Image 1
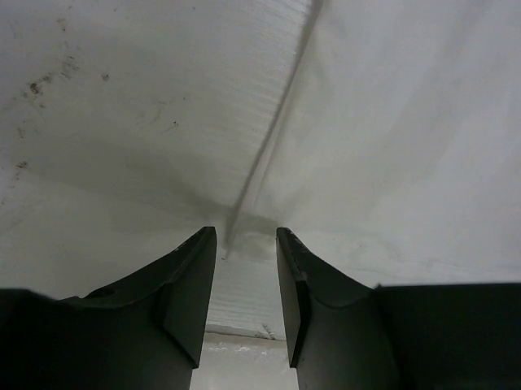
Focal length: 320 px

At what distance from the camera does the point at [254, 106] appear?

Roughly 139mm.

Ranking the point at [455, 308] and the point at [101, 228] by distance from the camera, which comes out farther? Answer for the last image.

The point at [101, 228].

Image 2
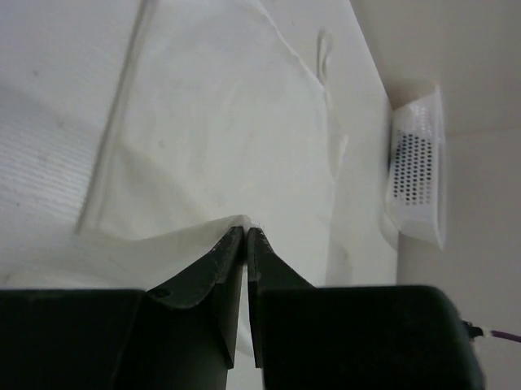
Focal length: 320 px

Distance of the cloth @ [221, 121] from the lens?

Roughly 266mm.

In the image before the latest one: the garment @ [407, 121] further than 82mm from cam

Yes.

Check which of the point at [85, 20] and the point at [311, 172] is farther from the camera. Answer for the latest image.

The point at [311, 172].

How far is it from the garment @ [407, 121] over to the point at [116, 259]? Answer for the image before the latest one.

Roughly 161mm.

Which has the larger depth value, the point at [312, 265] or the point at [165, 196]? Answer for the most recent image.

The point at [312, 265].

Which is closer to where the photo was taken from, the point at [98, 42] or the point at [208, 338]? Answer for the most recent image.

The point at [208, 338].

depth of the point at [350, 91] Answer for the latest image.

Roughly 534mm.

